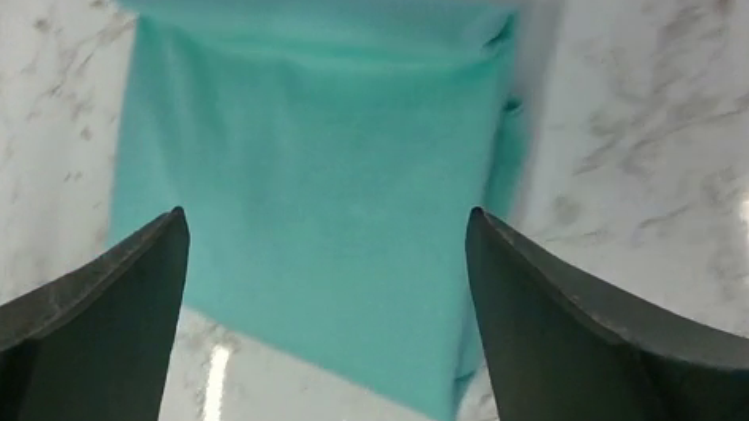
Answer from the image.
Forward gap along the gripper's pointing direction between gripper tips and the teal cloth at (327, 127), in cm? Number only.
12.6

